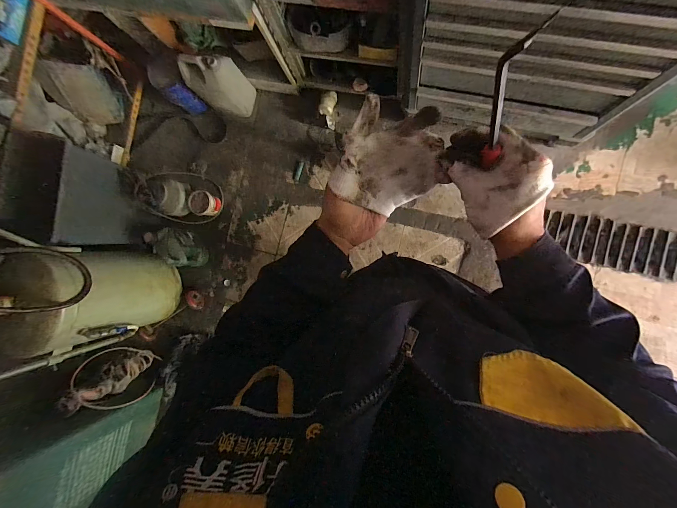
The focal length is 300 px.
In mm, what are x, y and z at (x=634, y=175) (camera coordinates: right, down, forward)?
(1321, -352, 1319)

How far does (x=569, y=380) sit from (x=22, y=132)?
6.061 ft

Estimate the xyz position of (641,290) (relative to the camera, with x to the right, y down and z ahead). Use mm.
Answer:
(1321, 157, 1294)

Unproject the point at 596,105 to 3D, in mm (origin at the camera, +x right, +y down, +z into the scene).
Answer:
(833, -481, 955)

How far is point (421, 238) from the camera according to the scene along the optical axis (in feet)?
4.858

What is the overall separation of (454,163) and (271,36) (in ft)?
3.996

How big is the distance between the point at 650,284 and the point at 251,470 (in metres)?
1.793

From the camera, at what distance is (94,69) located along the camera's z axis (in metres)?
1.395

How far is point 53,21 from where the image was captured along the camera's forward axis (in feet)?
4.162

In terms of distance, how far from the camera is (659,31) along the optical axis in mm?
673

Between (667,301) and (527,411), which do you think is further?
(667,301)

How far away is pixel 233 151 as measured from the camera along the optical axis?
167.2cm

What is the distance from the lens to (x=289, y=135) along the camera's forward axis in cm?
161.2

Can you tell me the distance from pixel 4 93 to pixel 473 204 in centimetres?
171.3

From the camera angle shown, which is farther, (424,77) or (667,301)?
(667,301)

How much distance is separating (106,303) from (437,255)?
150.4 cm

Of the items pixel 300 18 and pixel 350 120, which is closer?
pixel 300 18

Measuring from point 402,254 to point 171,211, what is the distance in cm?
119.8

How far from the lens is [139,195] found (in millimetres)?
1396

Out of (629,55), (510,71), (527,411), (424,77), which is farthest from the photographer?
(424,77)

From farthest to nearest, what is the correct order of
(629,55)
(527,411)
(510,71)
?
(510,71) → (629,55) → (527,411)

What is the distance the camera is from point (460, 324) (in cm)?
29.5

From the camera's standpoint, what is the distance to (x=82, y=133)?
1.553 m
